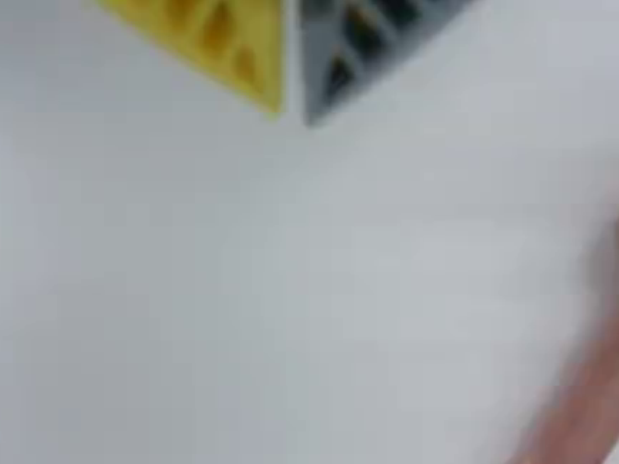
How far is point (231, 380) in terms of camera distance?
0.537 ft

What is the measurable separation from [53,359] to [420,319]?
0.313 feet

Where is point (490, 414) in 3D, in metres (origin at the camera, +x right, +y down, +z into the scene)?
(0.045, 0.045, 0.160)

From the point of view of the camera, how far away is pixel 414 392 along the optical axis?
0.160 m

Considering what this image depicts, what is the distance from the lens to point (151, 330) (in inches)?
6.39

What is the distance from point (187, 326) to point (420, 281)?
0.059 m

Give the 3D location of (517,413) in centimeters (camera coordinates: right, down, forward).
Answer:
(5.1, 4.5, 16.0)

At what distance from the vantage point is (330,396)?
0.162m

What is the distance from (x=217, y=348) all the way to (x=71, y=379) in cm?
4.1

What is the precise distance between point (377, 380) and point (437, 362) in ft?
0.051

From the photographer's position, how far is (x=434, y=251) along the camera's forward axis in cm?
15.1

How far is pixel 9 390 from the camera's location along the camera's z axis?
16.9 centimetres

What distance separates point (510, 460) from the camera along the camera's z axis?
0.163 m

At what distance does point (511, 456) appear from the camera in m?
0.163
